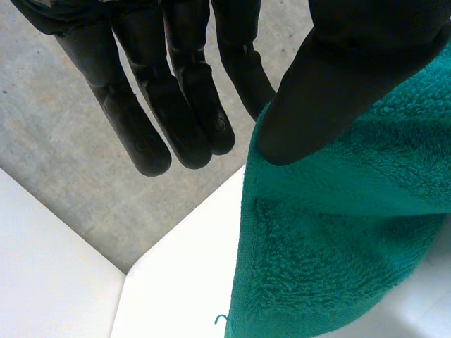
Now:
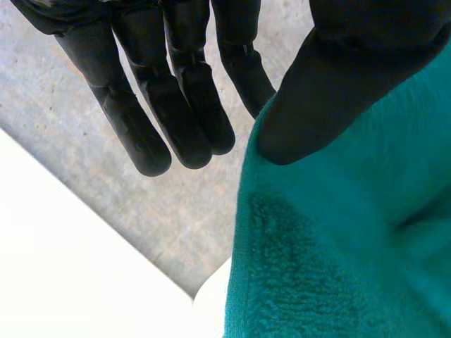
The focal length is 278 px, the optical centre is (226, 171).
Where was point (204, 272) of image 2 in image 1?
[138, 247]
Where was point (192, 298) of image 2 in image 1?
[124, 275]
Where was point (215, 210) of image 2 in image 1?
[153, 185]
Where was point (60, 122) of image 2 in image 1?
out of view
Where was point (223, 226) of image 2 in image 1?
[160, 201]
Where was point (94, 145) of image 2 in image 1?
[16, 105]
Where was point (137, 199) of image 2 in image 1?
[66, 169]
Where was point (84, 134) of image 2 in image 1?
[4, 92]
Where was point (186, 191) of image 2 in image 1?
[122, 163]
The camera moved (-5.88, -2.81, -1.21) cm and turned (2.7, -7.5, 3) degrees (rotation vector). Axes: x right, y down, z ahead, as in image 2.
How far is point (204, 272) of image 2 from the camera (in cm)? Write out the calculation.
Same point in image 1: (138, 247)
Lens distortion: small
Corrected for the turn = (138, 247) rotated by (-2.7, 7.5, -3) degrees = (180, 262)
Parallax in x = 180 - 204 = -24 px
Pixels from centre = 180 - 226 = -46 px
Depth = (focal length × move right - pixels from centre × move ahead) / parallax = (278 × (-5.88) - (-46) × (-1.21)) / (-24) = (-1634.64 - 55.66) / (-24) = -1690.3 / (-24) = 70.4 cm
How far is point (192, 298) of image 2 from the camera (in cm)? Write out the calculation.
Same point in image 1: (124, 275)
Lens distortion: small
Corrected for the turn = (124, 275) rotated by (-2.7, 7.5, -3) degrees = (168, 290)
Parallax in x = 168 - 192 = -24 px
Pixels from centre = 168 - 226 = -58 px
Depth = (focal length × move right - pixels from centre × move ahead) / parallax = (278 × (-5.88) - (-58) × (-1.21)) / (-24) = (-1634.64 - 70.18) / (-24) = -1704.82 / (-24) = 71.0 cm
